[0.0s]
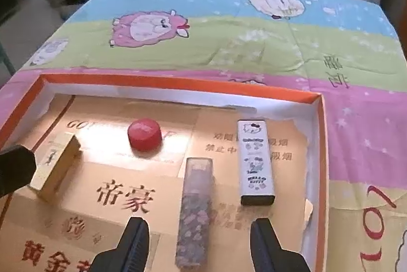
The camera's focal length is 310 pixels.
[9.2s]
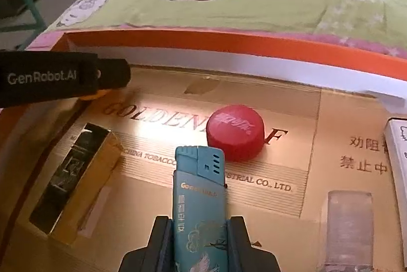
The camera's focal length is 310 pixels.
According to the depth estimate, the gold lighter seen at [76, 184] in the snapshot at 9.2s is 0.136 metres from the camera.
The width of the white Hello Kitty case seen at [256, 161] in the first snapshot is 0.025 metres.
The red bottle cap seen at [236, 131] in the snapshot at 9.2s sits 0.150 metres from the camera.
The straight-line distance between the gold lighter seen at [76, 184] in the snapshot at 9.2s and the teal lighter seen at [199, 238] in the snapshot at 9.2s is 0.064 metres.
